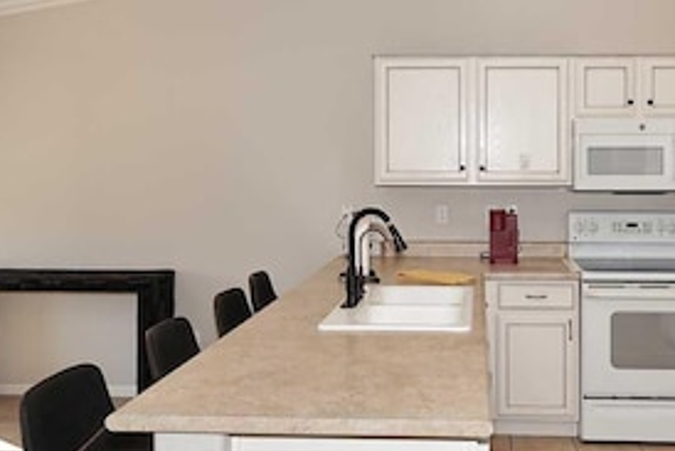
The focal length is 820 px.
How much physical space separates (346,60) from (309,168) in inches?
27.5

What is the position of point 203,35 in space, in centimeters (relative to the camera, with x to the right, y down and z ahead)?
(-81, -118, 509)

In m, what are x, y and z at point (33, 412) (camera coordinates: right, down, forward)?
(-0.83, 0.51, 2.47)

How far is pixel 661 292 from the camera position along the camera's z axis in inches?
160

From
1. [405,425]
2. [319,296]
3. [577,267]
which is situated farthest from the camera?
[577,267]

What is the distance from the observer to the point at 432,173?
457 centimetres

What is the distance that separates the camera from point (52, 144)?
17.5 feet

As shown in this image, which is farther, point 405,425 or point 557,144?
point 557,144

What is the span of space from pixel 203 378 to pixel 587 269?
8.64ft

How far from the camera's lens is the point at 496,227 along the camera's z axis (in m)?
4.59

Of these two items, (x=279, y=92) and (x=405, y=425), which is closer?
(x=405, y=425)

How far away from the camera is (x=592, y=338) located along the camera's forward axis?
415 centimetres

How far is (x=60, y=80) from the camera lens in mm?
5282

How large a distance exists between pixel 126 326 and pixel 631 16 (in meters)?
3.62

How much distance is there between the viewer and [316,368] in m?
2.32

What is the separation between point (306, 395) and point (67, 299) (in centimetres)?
363

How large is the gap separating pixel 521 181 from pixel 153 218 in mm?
2285

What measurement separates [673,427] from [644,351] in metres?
0.42

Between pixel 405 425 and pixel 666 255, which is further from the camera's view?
pixel 666 255

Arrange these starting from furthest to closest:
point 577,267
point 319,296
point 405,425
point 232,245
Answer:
point 232,245, point 577,267, point 319,296, point 405,425

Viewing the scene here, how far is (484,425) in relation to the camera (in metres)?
1.83

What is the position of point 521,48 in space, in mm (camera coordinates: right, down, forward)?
(1106, -1066, 4734)

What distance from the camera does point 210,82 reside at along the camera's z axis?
5104mm
